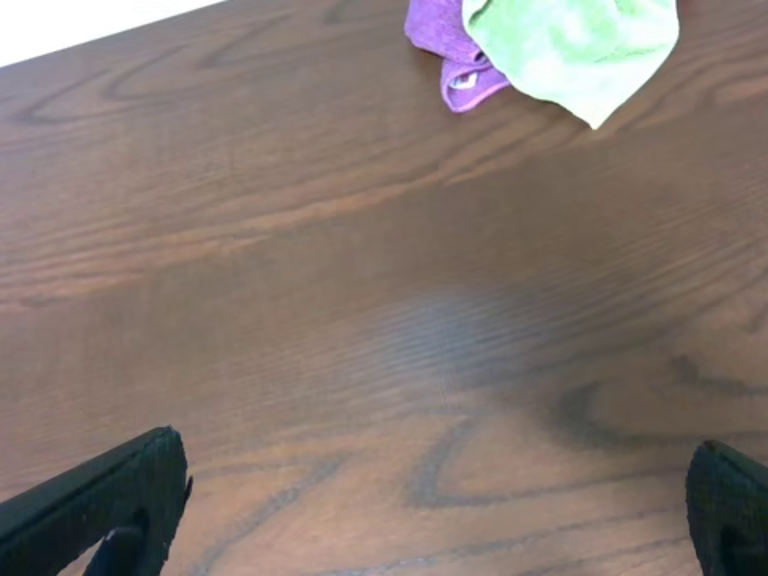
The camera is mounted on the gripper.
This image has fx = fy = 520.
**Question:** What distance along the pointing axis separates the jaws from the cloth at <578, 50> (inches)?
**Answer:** 15.3

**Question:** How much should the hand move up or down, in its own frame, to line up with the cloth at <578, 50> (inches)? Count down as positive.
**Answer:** -2.8

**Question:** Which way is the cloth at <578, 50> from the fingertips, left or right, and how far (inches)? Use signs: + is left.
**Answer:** -4.5

